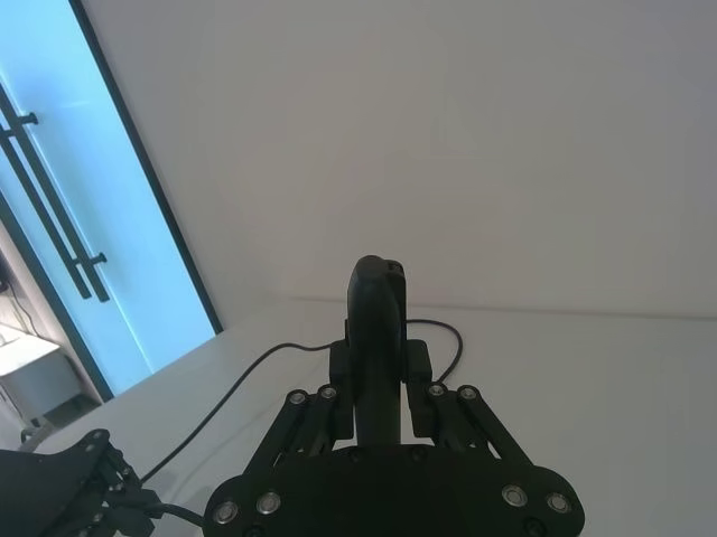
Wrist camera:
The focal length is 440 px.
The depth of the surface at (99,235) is 1.540m.
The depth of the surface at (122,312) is 1.722m.
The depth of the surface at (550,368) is 0.483m.
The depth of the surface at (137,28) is 0.885m.
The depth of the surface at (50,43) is 1.168m.
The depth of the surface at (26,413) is 2.238m.
